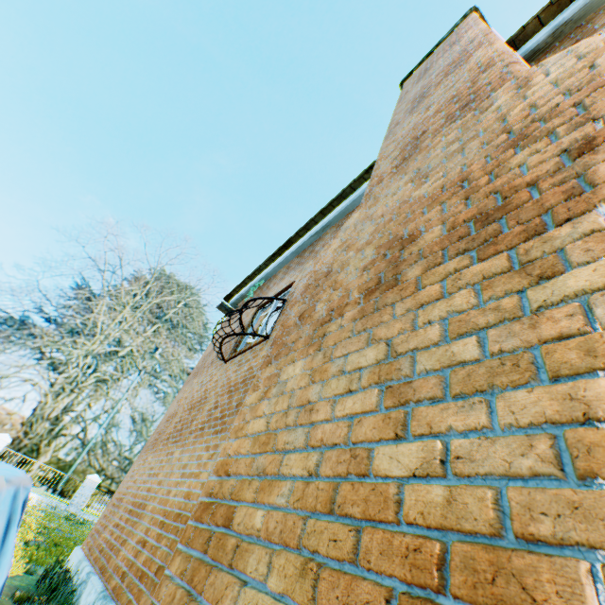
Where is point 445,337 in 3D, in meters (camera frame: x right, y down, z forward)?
(0.63, 0.15, 1.33)

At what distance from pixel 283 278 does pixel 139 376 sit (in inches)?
2892

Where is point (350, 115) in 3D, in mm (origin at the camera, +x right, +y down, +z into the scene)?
(10396, -40657, 65875)

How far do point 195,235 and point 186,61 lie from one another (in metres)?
32.9

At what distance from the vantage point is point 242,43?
183ft

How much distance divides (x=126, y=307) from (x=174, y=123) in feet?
132

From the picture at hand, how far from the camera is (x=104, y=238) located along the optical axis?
62.5 metres

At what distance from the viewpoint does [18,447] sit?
180ft

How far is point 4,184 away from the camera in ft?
165

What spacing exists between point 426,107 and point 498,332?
4.35 metres

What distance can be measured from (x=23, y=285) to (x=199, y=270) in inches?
1284

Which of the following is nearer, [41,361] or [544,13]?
[544,13]

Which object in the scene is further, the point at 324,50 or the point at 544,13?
the point at 324,50

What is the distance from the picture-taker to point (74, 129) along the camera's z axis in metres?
53.2

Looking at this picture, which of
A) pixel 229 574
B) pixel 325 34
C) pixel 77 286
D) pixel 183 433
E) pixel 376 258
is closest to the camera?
pixel 229 574

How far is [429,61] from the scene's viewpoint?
6.80 m

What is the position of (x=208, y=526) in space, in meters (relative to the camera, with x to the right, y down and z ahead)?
(-0.58, 1.37, 1.86)

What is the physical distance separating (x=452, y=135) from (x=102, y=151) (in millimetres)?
71878

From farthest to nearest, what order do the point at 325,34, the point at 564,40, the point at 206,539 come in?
the point at 325,34
the point at 564,40
the point at 206,539

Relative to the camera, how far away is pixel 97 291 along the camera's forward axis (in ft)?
211

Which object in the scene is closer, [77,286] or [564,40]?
[564,40]

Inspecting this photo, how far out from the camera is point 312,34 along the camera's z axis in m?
56.6

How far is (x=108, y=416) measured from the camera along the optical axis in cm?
6519
